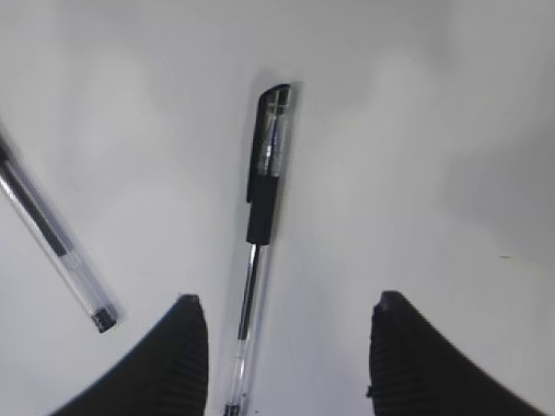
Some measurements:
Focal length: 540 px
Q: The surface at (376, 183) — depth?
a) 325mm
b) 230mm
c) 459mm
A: b)
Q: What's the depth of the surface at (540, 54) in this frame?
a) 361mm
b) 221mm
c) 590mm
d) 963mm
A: b)
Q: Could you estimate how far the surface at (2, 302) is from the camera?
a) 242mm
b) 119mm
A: a)
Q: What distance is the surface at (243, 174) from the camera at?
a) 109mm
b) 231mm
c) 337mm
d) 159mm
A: b)
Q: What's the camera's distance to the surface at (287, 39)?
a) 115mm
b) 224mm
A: b)
